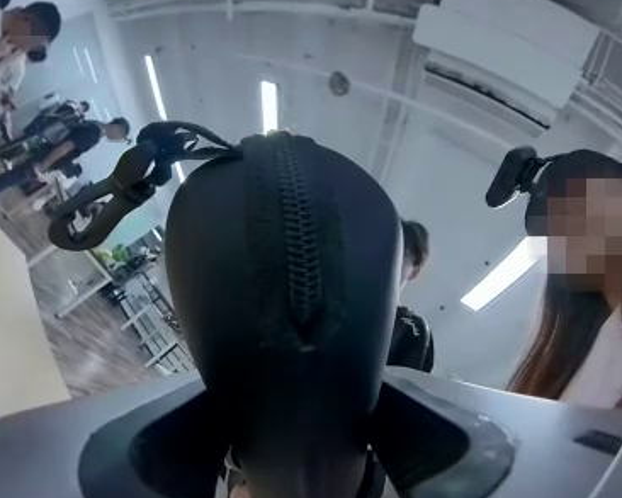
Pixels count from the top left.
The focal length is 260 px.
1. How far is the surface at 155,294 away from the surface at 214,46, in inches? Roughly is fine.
~177 inches.
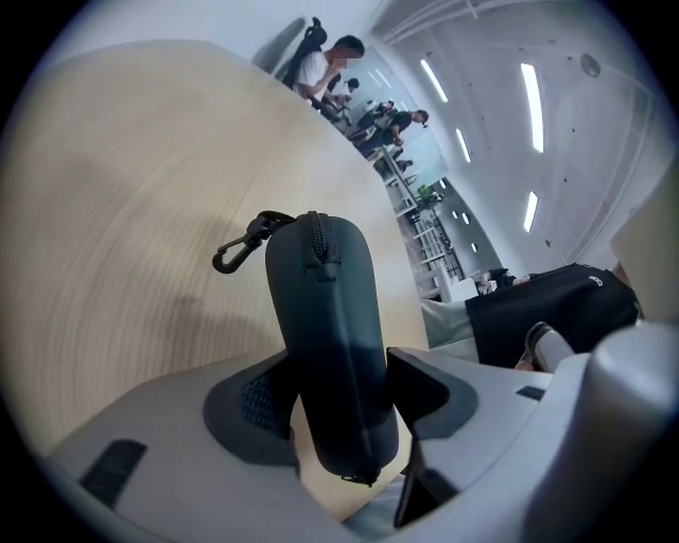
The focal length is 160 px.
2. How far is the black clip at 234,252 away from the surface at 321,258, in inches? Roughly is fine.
~4 inches.
